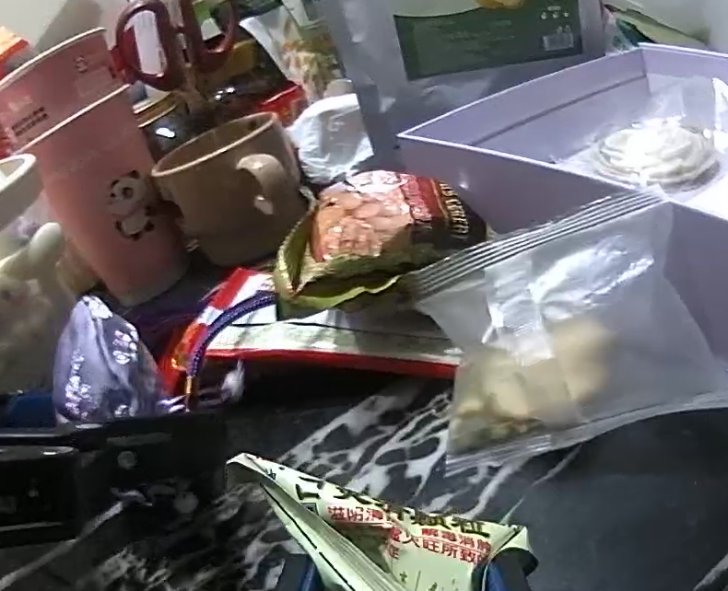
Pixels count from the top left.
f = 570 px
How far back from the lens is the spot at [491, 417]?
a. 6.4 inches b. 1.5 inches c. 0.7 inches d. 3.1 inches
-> a. 6.4 inches
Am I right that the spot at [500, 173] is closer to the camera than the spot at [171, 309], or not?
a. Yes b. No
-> a. Yes
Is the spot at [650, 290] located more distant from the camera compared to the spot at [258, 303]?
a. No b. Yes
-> a. No
